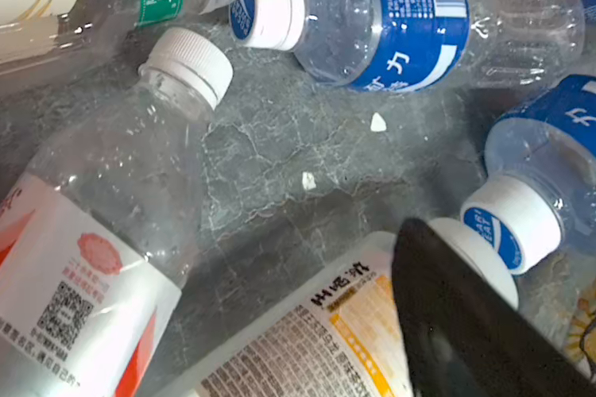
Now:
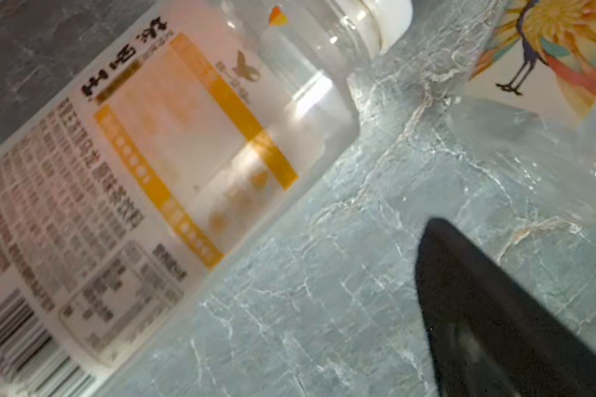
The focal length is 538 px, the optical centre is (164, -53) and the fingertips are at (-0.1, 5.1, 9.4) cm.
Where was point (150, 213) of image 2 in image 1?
out of view
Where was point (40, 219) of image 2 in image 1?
[302, 383]
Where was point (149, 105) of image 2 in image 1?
[368, 320]
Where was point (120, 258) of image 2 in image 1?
out of view
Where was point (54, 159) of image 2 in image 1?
[305, 343]
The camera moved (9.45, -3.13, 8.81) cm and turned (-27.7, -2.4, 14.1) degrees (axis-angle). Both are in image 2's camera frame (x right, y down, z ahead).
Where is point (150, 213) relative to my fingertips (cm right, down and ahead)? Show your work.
Match in image 1: out of view, so can't triangulate
Depth ≈ 11.0 cm
Right of the camera ≈ -0.3 cm
Down from the camera ≈ 5.1 cm
From the fingertips = (right, down, depth) − fingertips = (-0.3, 5.1, 11.0) − (-0.1, 5.1, 9.4) = (-0.2, 0.0, 1.6) cm
Between the fingers? maybe
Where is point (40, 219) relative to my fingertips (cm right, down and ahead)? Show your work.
Match in image 1: (302, 383)
Lens distortion: small
With the camera's turn undone = (302, 383) rotated by (27.7, 2.4, -14.1) degrees = (352, 22)
Parallax in x = 352 − 40 = 312 px
Pixels from centre = 352 − 164 = 188 px
Depth = (focal length × move right − pixels from centre × move ahead) ÷ parallax = (538 × 9.45 − 188 × 8.81) ÷ 312 = (5084.1 − 1656.28) ÷ 312 = 3427.82 ÷ 312 = 11.0 cm
Right of the camera ≈ -2.5 cm
Down from the camera ≈ 5.2 cm
From the fingertips = (right, down, depth) − fingertips = (-2.5, 5.2, 11.0) − (-0.1, 5.1, 9.4) = (-2.4, 0.1, 1.6) cm
Between the fingers? maybe
